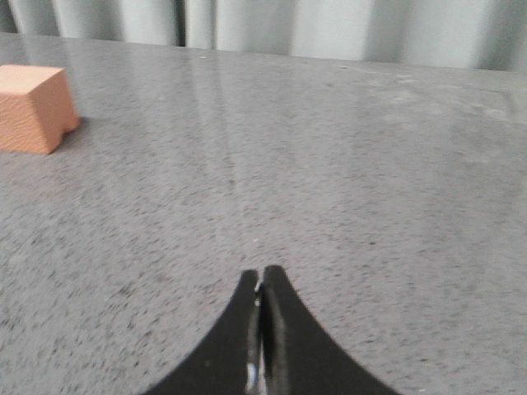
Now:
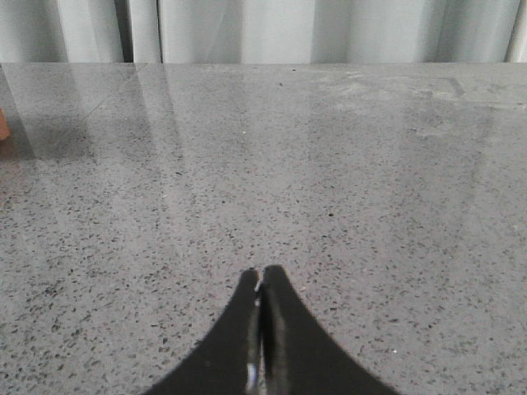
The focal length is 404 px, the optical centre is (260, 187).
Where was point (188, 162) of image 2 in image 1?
[241, 170]
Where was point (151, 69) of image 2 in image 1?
[205, 57]
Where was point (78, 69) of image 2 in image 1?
[136, 51]
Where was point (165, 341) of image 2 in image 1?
hidden
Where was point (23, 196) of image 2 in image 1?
[95, 192]
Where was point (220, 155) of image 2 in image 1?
[270, 166]
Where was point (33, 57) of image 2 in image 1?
[93, 33]
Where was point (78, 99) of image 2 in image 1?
[138, 88]
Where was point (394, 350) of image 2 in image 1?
[420, 390]
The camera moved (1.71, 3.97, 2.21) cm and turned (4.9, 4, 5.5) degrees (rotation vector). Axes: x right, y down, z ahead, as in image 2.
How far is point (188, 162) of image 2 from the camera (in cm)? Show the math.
In image 1: (241, 170)
Lens distortion: small
With the camera's turn undone = (241, 170) rotated by (-4.9, -4, -5.5) degrees = (213, 208)
Disparity in y = 208 - 162 = 46 px
Pixels from centre = 208 - 187 = 21 px
Depth = (focal length * move down - pixels from centre * move ahead) / disparity = (404 * 3.97 - 21 * 2.21) / 46 = (1603.88 - 46.41) / 46 = 1557.47 / 46 = 33.9 cm
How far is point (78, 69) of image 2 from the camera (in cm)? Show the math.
In image 1: (136, 51)
Lens distortion: small
With the camera's turn undone = (136, 51) rotated by (-4.9, -4, -5.5) degrees = (97, 99)
Disparity in y = 99 - 69 = 30 px
Pixels from centre = 99 - 187 = -88 px
Depth = (focal length * move down - pixels from centre * move ahead) / disparity = (404 * 3.97 - (-88) * 2.21) / 30 = (1603.88 - (-194.48)) / 30 = 1798.36 / 30 = 59.9 cm
